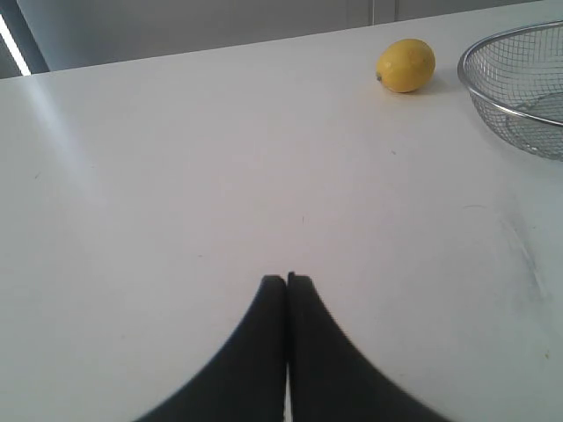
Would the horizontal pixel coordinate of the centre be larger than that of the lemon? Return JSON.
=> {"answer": "no"}
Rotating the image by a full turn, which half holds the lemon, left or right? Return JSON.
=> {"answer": "right"}
